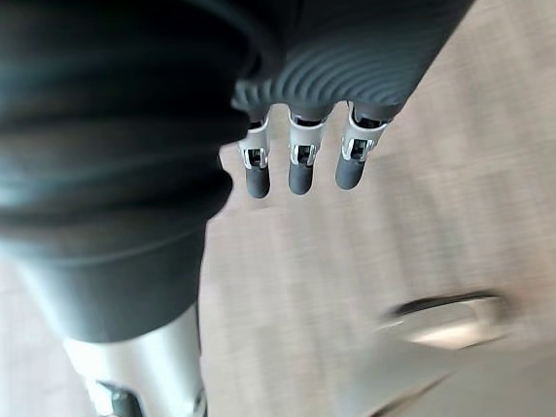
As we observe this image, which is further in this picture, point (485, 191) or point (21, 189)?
point (485, 191)

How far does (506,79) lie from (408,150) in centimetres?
19.9

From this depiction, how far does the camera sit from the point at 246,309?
67.7 cm

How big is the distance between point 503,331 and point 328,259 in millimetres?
321

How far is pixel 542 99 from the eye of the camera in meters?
0.497

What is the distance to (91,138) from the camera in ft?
0.156

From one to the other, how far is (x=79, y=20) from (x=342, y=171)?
0.164 m

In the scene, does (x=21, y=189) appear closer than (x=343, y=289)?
Yes

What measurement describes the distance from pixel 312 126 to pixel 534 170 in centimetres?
53.6

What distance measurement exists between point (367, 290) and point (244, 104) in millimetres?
565

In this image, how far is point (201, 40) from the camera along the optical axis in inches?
1.73

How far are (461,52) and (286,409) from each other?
0.800 metres

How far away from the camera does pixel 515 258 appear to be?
19.39 inches

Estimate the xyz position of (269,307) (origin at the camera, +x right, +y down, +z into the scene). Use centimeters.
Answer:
(-1.8, 22.3, 65.4)

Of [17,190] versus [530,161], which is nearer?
[17,190]

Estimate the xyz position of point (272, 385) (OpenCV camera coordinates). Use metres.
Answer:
(-0.012, 0.391, 0.640)

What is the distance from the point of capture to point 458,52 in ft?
1.813

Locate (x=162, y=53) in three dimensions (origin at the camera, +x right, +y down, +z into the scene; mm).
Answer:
(-17, -23, 43)

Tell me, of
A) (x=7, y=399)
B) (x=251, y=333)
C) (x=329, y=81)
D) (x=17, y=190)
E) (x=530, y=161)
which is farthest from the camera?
(x=7, y=399)

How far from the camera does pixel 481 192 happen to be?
0.520 meters

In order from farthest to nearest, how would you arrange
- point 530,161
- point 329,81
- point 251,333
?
point 251,333, point 530,161, point 329,81

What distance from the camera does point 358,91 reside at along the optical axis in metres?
0.089

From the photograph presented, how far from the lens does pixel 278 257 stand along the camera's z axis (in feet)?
2.147
